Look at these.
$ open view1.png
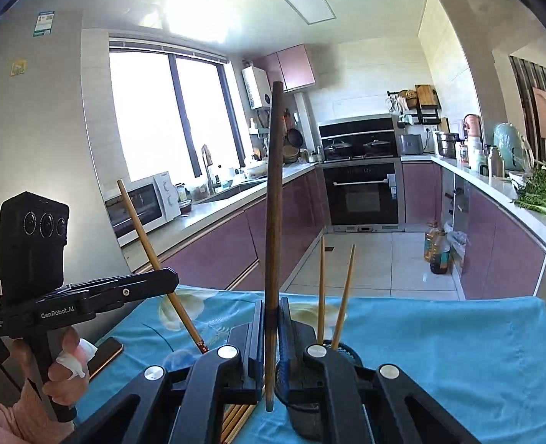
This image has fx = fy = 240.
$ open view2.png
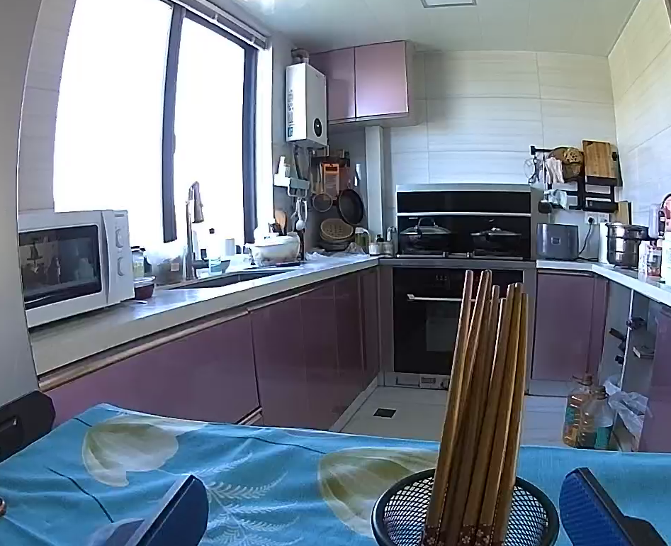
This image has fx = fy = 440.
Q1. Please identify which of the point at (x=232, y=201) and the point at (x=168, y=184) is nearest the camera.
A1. the point at (x=168, y=184)

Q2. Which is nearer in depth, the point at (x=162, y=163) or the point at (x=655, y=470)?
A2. the point at (x=655, y=470)

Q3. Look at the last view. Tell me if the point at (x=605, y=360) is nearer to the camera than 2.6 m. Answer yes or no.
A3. yes

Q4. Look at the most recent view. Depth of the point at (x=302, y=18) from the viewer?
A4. 2.32 m

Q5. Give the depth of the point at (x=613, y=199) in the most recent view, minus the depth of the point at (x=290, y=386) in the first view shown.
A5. 2.38 m

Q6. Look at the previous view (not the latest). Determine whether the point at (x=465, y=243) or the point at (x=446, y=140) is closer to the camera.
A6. the point at (x=465, y=243)

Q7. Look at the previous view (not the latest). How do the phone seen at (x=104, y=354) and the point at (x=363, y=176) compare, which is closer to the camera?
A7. the phone seen at (x=104, y=354)

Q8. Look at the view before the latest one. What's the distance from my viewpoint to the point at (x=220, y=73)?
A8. 2.20 m

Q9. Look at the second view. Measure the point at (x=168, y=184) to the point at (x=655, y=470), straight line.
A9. 1.99 m

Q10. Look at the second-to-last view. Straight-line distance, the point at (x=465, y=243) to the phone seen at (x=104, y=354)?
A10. 1.82 m

